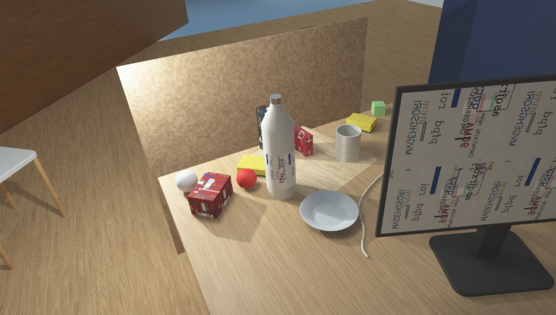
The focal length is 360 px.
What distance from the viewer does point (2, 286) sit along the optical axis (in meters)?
1.74

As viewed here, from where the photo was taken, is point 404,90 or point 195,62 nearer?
point 404,90

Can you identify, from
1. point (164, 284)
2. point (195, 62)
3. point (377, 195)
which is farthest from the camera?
point (164, 284)

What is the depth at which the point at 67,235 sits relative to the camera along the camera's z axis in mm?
2005

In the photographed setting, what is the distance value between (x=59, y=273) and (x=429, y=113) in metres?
1.92

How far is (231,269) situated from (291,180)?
0.30 m

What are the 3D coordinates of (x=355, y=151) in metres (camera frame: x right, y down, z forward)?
(0.251, -0.018, 1.160)

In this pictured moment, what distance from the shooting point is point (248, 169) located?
3.555 ft

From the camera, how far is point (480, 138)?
24.55 inches

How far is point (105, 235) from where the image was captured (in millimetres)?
1984

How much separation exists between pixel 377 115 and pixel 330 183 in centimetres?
47.4

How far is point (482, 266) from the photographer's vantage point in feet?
2.65

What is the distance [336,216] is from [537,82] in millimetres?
555

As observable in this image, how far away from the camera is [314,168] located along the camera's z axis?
1.16 meters

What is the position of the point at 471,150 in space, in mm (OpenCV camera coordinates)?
(347, -12, 638)

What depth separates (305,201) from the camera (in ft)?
3.30

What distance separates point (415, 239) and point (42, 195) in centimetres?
235.6

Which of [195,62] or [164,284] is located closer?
[195,62]

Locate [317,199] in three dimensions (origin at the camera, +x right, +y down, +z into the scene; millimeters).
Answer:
(112, 121, 1022)

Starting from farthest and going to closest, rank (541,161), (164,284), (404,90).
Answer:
(164,284) → (541,161) → (404,90)

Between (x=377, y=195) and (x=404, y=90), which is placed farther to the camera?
(x=377, y=195)

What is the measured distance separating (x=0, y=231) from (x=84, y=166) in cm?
65.9

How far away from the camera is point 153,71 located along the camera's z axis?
4.381 feet
